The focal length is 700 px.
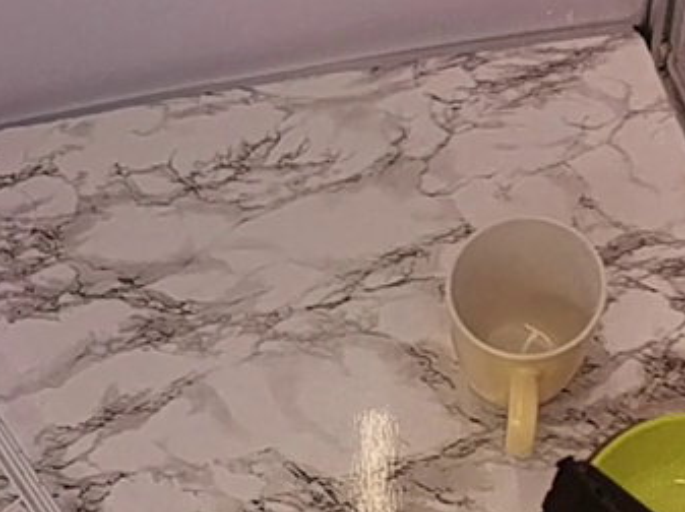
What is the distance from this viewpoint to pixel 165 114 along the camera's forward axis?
60.2 centimetres

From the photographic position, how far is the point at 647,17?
56.2 cm

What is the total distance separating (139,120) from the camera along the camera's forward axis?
0.605m

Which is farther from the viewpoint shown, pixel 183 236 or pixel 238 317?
pixel 183 236

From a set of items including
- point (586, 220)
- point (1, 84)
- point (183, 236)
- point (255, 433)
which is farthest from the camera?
point (1, 84)

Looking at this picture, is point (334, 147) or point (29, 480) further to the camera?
point (334, 147)

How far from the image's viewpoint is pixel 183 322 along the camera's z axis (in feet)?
1.575

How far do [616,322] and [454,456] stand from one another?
132 mm

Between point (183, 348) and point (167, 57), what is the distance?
282 mm

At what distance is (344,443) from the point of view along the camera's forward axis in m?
0.415

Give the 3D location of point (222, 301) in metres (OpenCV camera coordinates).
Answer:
(-0.083, 0.032, 0.485)

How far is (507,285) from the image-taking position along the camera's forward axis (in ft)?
1.264

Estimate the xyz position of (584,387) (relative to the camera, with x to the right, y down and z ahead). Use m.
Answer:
(0.148, 0.081, 0.407)

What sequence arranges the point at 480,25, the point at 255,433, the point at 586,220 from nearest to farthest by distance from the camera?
the point at 255,433 → the point at 586,220 → the point at 480,25

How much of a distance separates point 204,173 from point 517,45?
0.285 m

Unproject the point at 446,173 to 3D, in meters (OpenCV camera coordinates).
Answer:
(0.077, -0.059, 0.510)

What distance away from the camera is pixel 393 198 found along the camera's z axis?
1.665ft

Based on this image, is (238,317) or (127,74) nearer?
(238,317)

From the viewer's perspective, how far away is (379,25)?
0.579 meters

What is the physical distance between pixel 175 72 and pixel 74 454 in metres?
0.356

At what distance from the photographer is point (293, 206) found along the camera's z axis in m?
0.519

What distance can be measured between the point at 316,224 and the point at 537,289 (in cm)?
18.3

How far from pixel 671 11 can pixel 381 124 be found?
0.281 m
